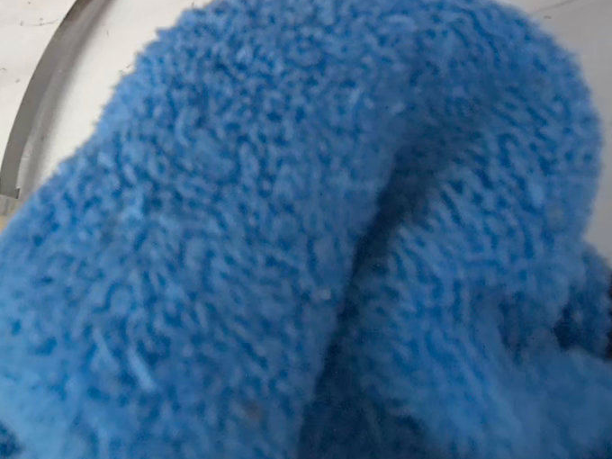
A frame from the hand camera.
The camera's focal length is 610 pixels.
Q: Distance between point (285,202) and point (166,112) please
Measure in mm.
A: 17 millimetres
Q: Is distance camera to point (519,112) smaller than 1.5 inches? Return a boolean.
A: false
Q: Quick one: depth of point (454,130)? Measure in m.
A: 0.089 metres
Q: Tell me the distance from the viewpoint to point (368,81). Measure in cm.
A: 7.8 centimetres
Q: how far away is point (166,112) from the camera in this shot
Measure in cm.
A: 6.8 centimetres
